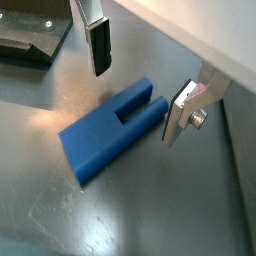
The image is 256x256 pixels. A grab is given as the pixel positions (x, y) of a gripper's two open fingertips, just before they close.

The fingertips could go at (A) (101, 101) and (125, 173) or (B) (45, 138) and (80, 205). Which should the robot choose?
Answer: A

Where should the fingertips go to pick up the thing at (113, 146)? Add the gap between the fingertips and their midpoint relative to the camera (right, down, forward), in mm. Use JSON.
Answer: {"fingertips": [[101, 101], [137, 158]], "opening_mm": 62, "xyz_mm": [-7, 0, 153]}

